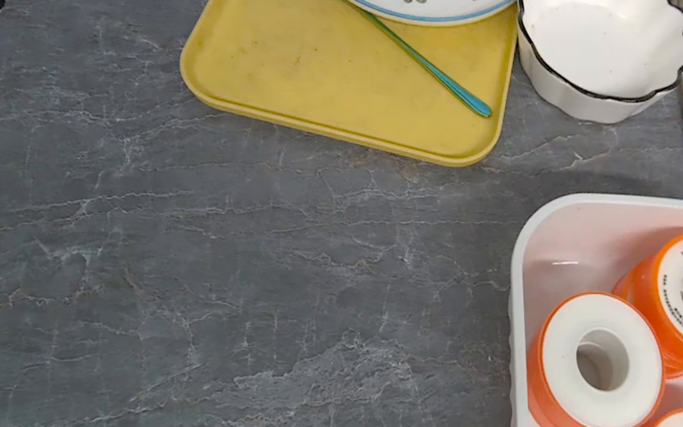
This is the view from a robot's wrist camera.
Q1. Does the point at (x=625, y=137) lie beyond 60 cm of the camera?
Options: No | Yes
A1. No

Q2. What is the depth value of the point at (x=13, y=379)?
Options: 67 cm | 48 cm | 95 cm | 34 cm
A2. 34 cm

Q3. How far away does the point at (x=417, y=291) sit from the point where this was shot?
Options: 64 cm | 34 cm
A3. 34 cm

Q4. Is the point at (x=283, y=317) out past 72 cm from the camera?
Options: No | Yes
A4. No

